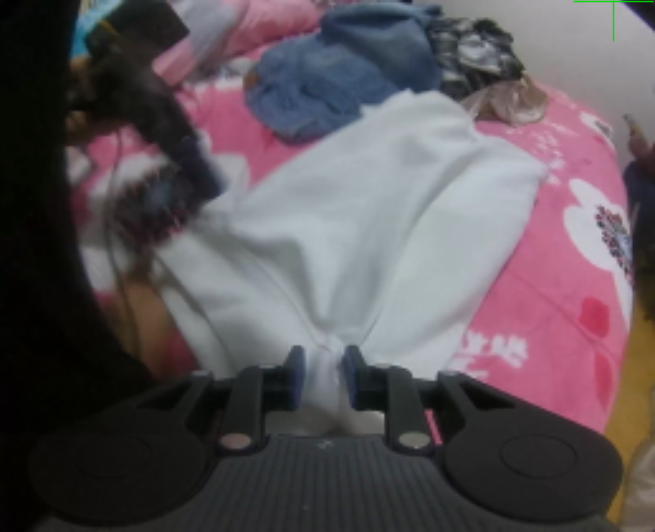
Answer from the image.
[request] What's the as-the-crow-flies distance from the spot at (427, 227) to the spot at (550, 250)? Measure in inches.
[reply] 6.3 in
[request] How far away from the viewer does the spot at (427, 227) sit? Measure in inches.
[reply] 9.0 in
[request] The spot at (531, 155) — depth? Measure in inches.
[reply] 14.5 in
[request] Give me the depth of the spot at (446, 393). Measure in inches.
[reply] 3.0 in
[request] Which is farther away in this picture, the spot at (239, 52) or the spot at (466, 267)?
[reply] the spot at (239, 52)
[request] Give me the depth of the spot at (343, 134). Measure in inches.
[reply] 10.4 in
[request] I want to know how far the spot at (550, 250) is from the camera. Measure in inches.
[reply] 10.2 in
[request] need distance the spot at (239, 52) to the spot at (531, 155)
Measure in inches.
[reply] 25.9 in
